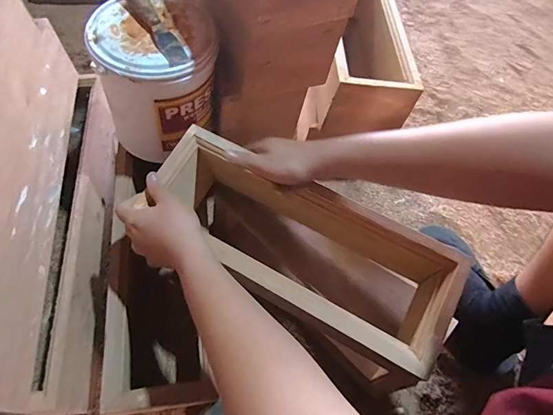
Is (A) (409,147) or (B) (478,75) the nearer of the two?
(A) (409,147)

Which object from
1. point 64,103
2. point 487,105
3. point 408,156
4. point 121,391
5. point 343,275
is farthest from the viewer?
point 487,105

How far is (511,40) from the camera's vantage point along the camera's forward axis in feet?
3.63

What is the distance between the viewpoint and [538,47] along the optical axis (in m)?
1.10

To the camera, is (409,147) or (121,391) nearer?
(409,147)

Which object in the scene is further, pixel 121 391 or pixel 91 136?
pixel 91 136

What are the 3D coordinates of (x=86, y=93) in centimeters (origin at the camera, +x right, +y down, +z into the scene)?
(-37.5, -22.5, 75.1)

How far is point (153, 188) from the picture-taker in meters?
0.49

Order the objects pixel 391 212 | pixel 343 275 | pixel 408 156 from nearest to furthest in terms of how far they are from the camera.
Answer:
1. pixel 408 156
2. pixel 343 275
3. pixel 391 212

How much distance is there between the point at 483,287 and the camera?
0.69m

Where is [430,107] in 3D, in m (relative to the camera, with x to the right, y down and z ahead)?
(0.386, -0.252, 0.972)

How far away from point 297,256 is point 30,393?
15.27 inches

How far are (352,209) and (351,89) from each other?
0.26 metres

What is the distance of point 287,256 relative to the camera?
1.976 feet

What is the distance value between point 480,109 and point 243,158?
2.494 feet

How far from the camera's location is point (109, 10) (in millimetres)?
529

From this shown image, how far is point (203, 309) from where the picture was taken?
372 mm

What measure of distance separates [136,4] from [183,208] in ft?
0.98

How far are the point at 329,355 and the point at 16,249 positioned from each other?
50.0cm

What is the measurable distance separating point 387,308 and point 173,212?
1.093 feet

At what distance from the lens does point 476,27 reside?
1127 millimetres

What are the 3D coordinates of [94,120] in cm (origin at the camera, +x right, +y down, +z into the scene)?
(-33.9, -16.3, 71.1)

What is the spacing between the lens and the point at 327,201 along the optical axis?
498 millimetres
